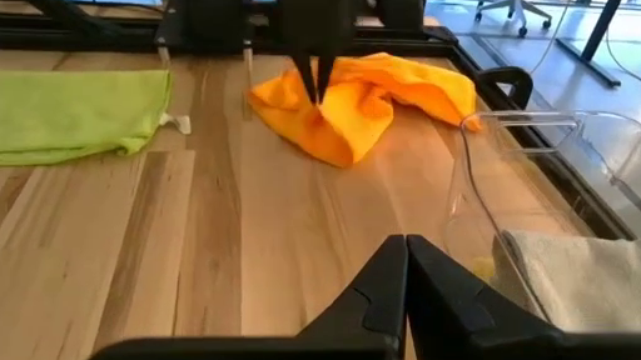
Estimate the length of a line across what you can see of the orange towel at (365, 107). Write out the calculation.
Real size ~ 25.6 cm
Edges: (272, 128), (472, 84)
Apparent size = sqrt((472 - 272)**2 + (128 - 84)**2) = 205 px
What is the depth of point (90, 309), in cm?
26.6
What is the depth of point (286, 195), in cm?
37.2
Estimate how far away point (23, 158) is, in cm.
35.9
